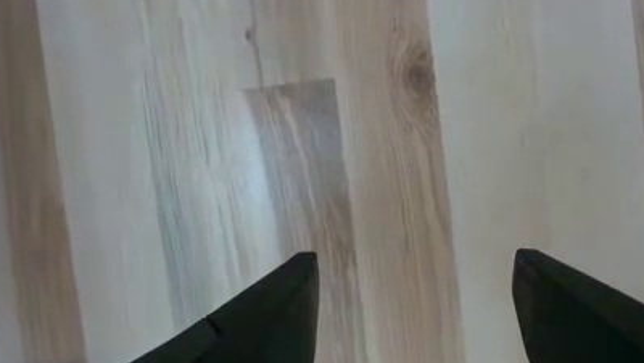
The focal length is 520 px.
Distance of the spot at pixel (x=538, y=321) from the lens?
8.9 centimetres from the camera.

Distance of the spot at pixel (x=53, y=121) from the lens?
24.8 centimetres from the camera.

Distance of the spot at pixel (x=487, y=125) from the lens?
22.1 centimetres from the camera.

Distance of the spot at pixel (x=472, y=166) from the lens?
22.2 centimetres from the camera.

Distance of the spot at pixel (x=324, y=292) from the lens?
23.4 centimetres from the camera.

